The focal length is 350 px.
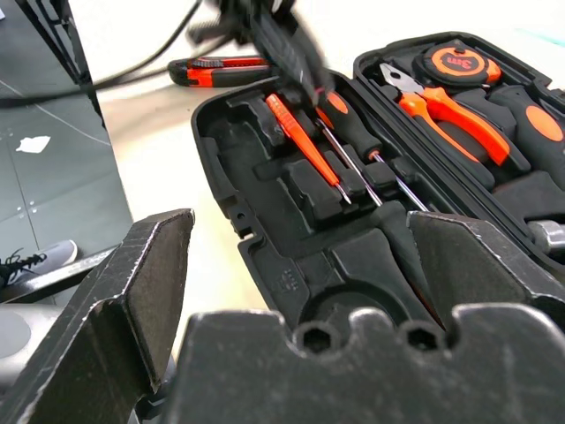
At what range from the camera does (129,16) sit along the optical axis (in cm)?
42.6

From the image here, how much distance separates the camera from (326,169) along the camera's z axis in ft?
0.802

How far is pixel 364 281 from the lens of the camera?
0.641 ft

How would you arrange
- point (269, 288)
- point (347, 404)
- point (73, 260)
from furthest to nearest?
1. point (73, 260)
2. point (269, 288)
3. point (347, 404)

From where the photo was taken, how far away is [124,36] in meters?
0.398

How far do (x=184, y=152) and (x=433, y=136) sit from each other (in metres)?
0.191

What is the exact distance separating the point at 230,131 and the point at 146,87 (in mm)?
117

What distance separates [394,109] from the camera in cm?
27.2

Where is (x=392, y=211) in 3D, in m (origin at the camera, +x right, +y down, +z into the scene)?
(0.070, 0.001, 0.218)

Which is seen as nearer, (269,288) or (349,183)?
(269,288)

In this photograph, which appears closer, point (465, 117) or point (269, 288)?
point (269, 288)

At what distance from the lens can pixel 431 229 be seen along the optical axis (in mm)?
90

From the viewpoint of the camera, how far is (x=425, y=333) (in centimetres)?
5.3

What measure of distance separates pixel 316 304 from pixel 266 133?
138mm

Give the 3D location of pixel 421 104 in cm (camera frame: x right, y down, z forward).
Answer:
(11.0, -8.2, 27.3)

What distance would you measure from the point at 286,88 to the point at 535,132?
190mm

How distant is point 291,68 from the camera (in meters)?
0.253

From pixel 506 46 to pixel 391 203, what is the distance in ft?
0.883

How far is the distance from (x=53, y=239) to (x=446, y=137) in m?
1.189

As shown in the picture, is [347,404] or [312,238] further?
[312,238]

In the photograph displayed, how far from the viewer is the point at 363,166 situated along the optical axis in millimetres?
248

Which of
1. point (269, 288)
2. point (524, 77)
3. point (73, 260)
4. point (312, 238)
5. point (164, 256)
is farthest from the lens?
point (73, 260)

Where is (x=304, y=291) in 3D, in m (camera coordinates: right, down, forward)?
(0.013, 0.045, 0.193)
